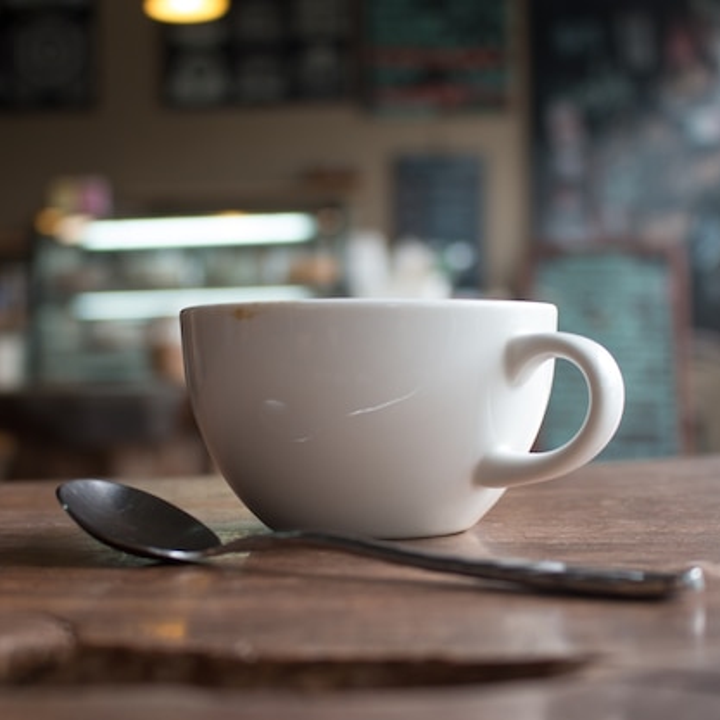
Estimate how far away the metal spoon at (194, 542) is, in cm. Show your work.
Edge pixels: (54, 497), (687, 591)
True size across the view ~ 23.4 cm
Size in the image = sqrt((687 - 54)**2 + (591 - 497)**2) = 640 px
Focal length ~ 1150 px
Depth = focal length * true size / size in the image = 1150 * 23.4 / 640 = 42.0 cm
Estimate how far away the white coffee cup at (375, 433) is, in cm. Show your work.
Edge pixels: (192, 410), (624, 410)
True size across the view ~ 17.8 cm
Size in the image = 624 - 192 = 432 px
Depth = focal length * true size / size in the image = 1150 * 17.8 / 432 = 47.4 cm
